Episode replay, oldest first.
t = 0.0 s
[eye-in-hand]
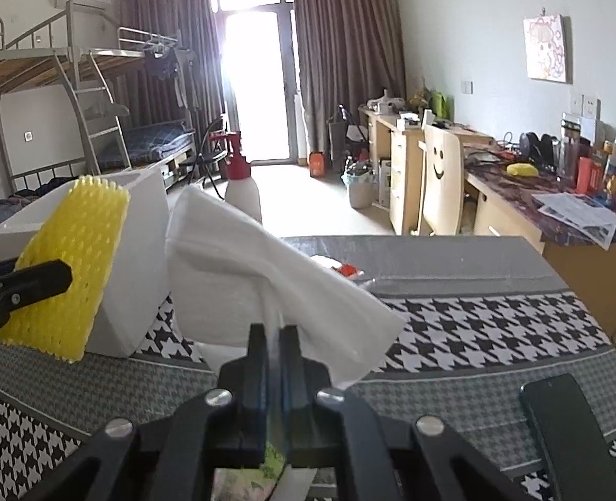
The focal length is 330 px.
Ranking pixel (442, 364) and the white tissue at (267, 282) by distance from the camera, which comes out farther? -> pixel (442, 364)
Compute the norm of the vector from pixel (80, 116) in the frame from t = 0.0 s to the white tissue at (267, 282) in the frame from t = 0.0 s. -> approximately 190 cm
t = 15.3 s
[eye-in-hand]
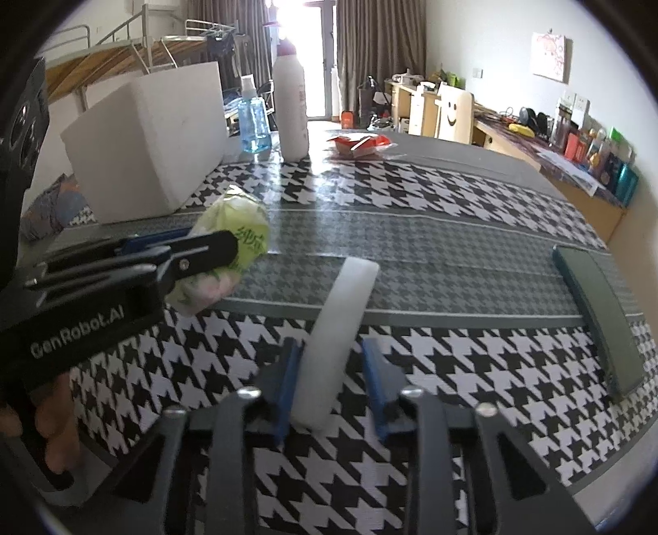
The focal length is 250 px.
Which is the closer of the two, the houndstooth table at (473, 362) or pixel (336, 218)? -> the houndstooth table at (473, 362)
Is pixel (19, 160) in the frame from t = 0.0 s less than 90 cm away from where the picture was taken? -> no
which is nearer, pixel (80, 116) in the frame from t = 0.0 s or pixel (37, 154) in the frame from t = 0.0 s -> pixel (80, 116) in the frame from t = 0.0 s
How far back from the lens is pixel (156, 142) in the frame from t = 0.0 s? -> approximately 290 cm
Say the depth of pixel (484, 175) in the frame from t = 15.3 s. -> approximately 28 cm
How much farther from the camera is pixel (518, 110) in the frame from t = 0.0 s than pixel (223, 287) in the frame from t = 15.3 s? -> 115 cm
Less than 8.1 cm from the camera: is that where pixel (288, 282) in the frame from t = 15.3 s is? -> no
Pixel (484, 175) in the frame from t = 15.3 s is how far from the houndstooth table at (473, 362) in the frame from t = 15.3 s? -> approximately 29 cm
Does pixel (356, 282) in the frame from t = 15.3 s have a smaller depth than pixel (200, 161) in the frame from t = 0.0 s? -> yes
